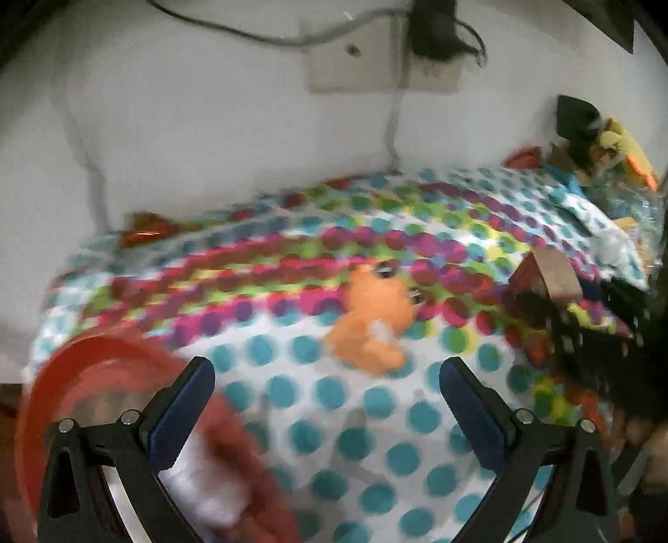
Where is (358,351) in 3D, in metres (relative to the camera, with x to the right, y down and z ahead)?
(0.015, 0.048, 0.155)

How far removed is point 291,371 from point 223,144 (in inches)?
8.97

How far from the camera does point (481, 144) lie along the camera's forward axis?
30.7 centimetres

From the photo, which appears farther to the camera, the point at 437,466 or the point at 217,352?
the point at 217,352

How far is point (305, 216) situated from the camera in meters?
0.277

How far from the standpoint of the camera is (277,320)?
0.207 m

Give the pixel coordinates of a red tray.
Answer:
[80, 370]

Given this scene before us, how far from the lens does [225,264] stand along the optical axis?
0.244 m

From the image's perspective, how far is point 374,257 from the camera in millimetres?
242

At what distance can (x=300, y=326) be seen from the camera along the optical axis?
0.205 m

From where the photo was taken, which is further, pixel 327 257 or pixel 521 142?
pixel 521 142

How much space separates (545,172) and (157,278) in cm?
58.7

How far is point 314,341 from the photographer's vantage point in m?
0.197

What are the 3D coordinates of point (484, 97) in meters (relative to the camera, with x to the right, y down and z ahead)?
(0.190, -0.221, 0.246)

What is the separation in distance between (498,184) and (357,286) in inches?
11.37

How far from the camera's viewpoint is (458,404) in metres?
0.082

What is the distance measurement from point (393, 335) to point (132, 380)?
0.729ft

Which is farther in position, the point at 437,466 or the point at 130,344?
the point at 130,344
